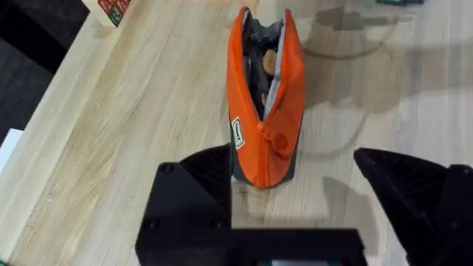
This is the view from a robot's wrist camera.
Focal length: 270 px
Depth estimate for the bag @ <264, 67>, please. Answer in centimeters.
36.6
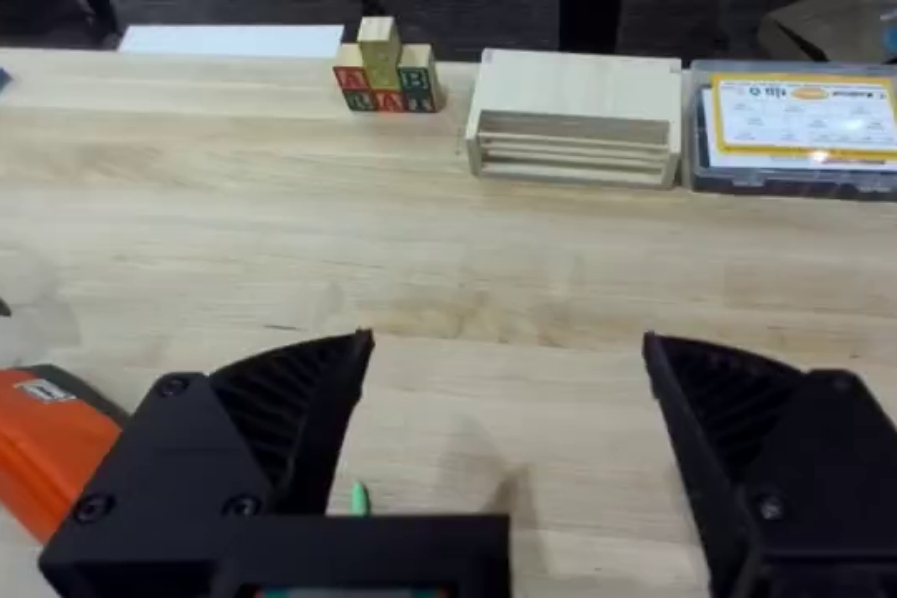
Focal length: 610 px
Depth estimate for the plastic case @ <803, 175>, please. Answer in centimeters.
51.4
